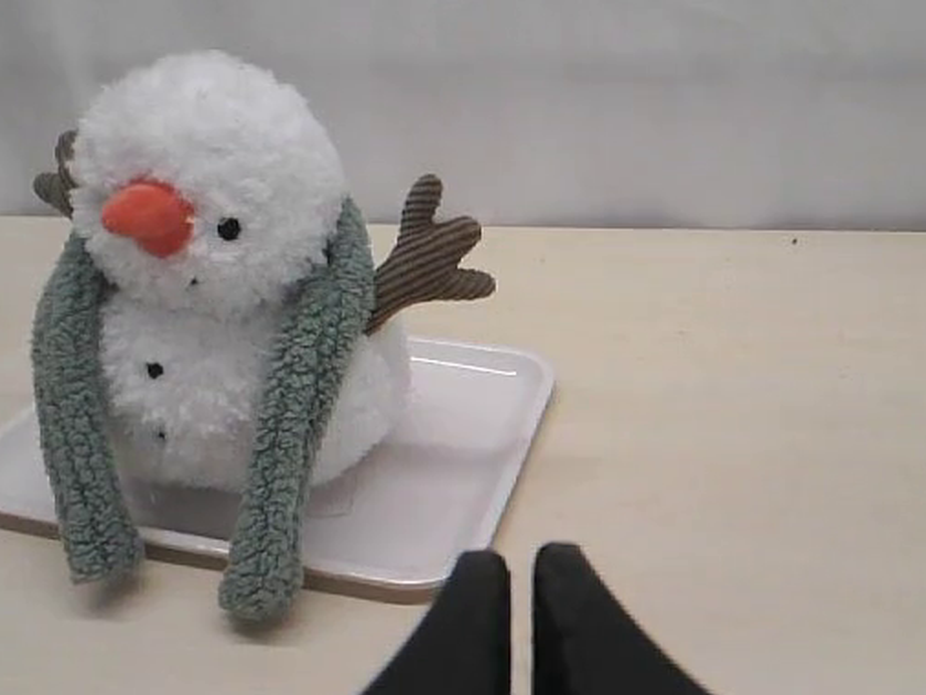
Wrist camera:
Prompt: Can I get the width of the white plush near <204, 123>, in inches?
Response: Maybe 3.4 inches.

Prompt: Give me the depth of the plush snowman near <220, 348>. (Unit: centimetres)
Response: The plush snowman near <220, 348> sits about 36.3 centimetres away.

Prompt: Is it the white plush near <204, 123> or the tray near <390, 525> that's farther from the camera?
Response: That would be the tray.

